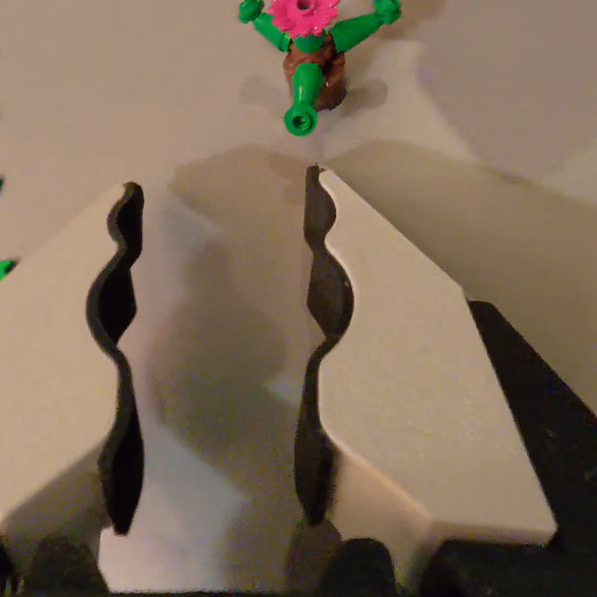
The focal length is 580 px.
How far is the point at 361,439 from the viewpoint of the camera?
7.6 centimetres

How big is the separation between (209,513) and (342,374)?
78mm

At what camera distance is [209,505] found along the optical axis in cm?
14.5

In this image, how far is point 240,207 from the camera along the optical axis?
156 mm

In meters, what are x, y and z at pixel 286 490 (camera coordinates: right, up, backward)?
(-0.005, -0.044, -0.144)

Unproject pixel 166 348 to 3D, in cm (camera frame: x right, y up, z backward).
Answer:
(-3.6, -1.2, -15.2)

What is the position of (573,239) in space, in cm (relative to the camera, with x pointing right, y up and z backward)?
(6.3, 1.5, -14.6)

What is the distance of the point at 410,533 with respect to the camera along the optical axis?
6.9 centimetres

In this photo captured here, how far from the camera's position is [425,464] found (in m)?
0.075

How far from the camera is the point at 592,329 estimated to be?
0.467ft

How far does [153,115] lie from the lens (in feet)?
0.535

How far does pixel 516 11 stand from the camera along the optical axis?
156 millimetres

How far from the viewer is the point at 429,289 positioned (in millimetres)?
101
